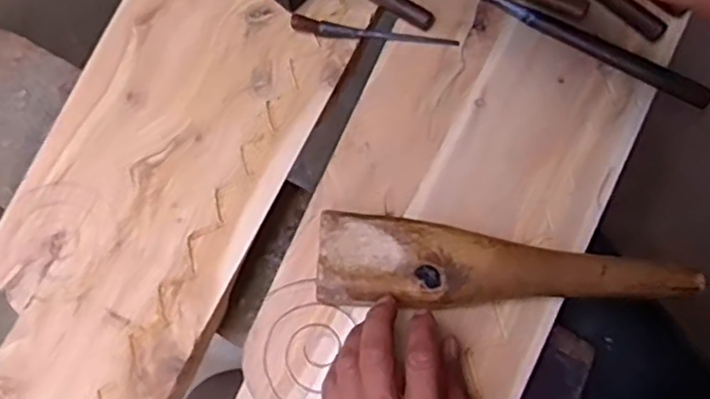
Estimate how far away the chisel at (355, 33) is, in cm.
56.8
